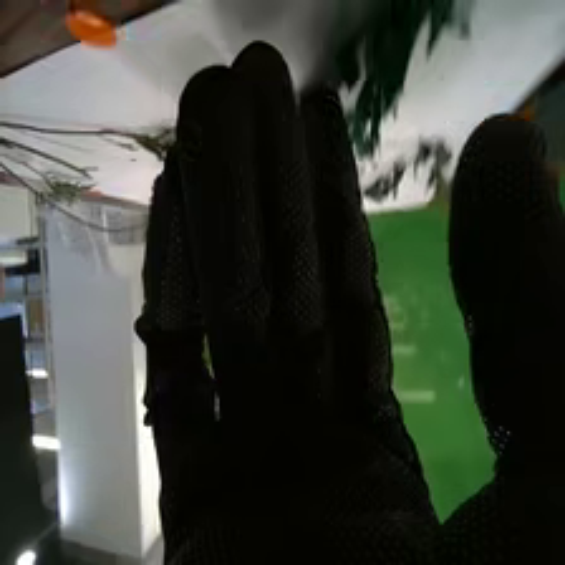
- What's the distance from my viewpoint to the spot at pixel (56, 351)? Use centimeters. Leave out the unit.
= 295.0
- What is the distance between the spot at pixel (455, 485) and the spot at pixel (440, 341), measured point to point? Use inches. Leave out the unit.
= 14.8
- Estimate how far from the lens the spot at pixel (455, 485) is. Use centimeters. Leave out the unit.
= 129.0
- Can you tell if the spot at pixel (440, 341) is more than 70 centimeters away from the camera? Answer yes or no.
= yes
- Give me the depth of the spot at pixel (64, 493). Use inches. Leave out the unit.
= 119.1
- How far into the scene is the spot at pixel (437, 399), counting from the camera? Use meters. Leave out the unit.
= 1.294
